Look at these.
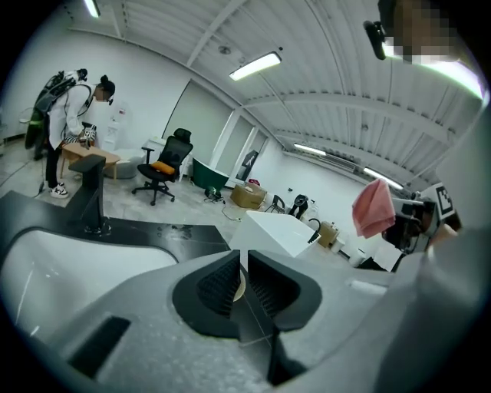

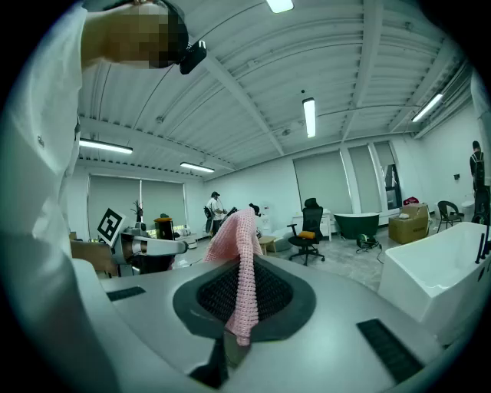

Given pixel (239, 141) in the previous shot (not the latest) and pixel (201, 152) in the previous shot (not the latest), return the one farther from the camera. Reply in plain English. Of the two, pixel (239, 141) in the previous shot (not the latest) and pixel (201, 152) in the previous shot (not the latest), the farther is pixel (239, 141) in the previous shot (not the latest).
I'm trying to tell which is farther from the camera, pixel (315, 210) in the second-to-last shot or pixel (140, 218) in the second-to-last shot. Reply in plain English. Comparing pixel (315, 210) in the second-to-last shot with pixel (140, 218) in the second-to-last shot, the object at greater depth is pixel (315, 210) in the second-to-last shot.
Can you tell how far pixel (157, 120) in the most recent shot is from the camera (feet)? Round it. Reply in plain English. Measured from the camera, pixel (157, 120) in the most recent shot is 5 feet away.
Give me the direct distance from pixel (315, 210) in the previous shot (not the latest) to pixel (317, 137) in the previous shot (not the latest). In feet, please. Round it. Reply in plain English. A straight line from pixel (315, 210) in the previous shot (not the latest) to pixel (317, 137) in the previous shot (not the latest) would be 8 feet long.
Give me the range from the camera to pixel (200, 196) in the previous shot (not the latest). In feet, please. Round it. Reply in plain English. Relative to the camera, pixel (200, 196) in the previous shot (not the latest) sits at a depth of 8 feet.
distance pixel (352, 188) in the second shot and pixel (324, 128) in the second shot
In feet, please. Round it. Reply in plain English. As the crow flies, pixel (352, 188) in the second shot to pixel (324, 128) in the second shot is 6 feet.
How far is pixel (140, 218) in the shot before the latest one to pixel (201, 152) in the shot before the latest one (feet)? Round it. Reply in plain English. In the real scene, pixel (140, 218) in the shot before the latest one and pixel (201, 152) in the shot before the latest one are separated by 9 feet, point to point.
